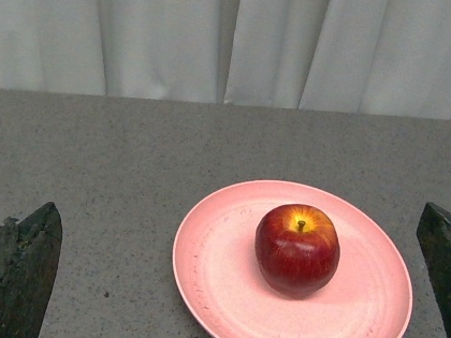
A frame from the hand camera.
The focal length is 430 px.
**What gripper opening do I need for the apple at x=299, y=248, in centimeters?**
7.4 cm

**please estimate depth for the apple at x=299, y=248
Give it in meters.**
0.367 m

